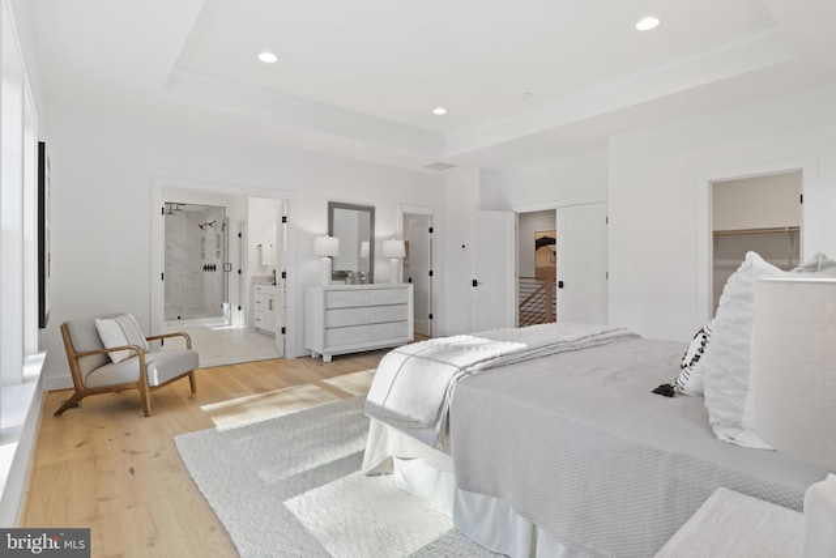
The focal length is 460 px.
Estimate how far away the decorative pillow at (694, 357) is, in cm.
163.9
